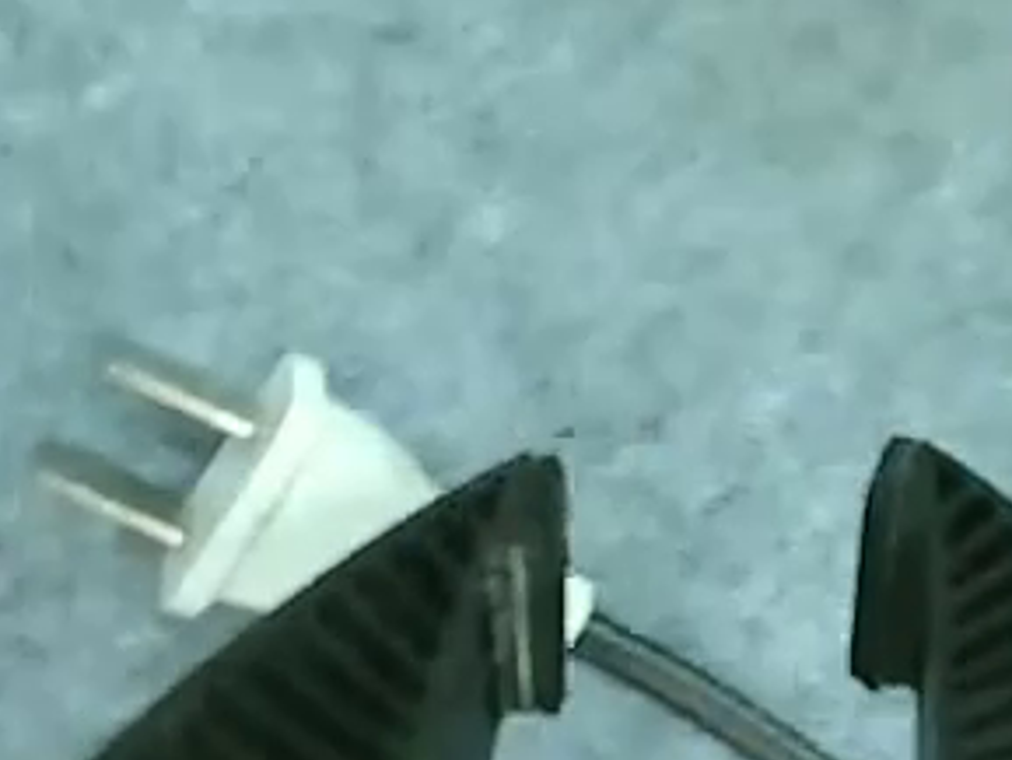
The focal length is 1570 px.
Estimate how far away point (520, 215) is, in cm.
15.3
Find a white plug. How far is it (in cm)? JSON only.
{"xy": [306, 481], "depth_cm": 15.4}
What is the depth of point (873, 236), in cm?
15.9
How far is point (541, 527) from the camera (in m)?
0.118
